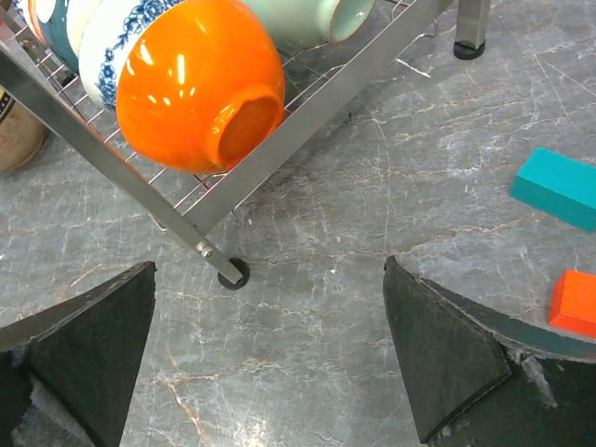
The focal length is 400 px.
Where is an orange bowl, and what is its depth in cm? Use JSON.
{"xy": [201, 83], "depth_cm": 21.5}
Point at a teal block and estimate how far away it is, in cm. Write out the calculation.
Location: (575, 191)
Edge pixels: (557, 217), (580, 161)
Size in the image = √((580 - 557)² + (217 - 161)²) = 61 px
Physical size ≈ 3.5 cm
Depth = focal length · physical size / size in the image = 400 · 3.5 / 61 = 23.0 cm
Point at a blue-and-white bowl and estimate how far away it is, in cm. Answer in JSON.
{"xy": [119, 22], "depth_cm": 25.0}
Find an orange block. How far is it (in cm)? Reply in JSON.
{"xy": [589, 297], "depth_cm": 20.1}
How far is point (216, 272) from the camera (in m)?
0.309
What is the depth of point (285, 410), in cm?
24.8
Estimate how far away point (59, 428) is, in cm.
8.1
